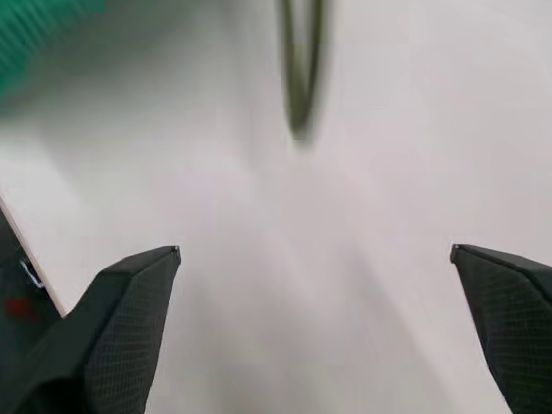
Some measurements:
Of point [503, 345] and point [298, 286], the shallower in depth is point [503, 345].
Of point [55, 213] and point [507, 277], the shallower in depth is point [507, 277].
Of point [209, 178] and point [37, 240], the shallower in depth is point [37, 240].
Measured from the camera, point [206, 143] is 17.3 centimeters away.
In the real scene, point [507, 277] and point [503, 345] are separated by 1.4 centimeters, point to point.
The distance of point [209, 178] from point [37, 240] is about 7.1 centimeters.
